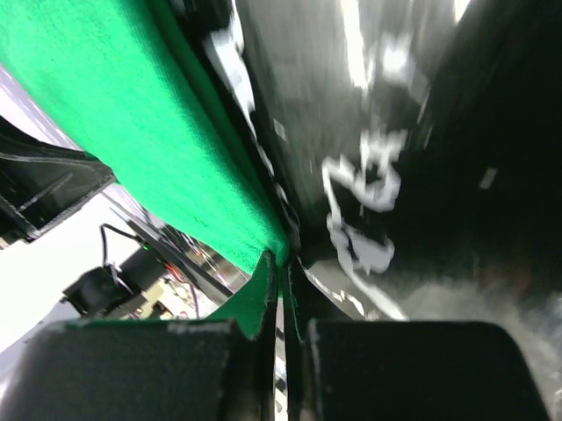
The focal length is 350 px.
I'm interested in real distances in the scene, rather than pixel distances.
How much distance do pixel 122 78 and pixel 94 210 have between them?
0.766 m

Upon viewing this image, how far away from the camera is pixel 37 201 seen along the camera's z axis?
0.262 meters

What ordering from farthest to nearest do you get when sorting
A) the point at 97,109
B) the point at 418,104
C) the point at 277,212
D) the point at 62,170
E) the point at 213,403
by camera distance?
the point at 62,170, the point at 97,109, the point at 277,212, the point at 418,104, the point at 213,403

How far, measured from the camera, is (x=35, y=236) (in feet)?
0.860

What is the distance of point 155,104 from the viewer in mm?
104

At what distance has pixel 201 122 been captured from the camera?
0.095 meters

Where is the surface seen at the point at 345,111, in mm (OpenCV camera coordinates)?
(12, -20, 68)

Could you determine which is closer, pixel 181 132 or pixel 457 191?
pixel 457 191

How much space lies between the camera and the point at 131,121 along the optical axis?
13.6 centimetres

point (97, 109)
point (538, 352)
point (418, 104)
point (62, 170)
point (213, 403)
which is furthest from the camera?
point (62, 170)

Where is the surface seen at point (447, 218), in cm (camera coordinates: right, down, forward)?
(3.3, 0.1, 6.9)

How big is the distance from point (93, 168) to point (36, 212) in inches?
2.36

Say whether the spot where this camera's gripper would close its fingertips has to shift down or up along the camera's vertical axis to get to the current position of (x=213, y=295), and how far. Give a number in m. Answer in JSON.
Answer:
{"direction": "down", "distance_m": 0.094}

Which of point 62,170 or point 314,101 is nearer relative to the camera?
point 314,101

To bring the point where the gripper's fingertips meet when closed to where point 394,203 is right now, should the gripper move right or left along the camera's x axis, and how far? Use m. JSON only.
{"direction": "right", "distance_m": 0.026}

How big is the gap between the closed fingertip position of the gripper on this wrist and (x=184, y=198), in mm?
55

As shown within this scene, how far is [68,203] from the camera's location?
0.866ft

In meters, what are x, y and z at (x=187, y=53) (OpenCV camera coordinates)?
(-0.024, -0.040, 0.084)

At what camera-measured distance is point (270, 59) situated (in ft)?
0.235

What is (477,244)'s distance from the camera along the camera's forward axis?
0.223 feet

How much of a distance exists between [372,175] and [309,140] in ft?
0.058

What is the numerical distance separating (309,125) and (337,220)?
0.033m

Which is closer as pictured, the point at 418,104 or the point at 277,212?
the point at 418,104

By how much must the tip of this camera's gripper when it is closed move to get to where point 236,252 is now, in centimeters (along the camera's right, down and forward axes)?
(-2.1, -0.1, 1.5)

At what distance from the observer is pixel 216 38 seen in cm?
7.9

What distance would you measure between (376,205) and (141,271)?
1.752 ft
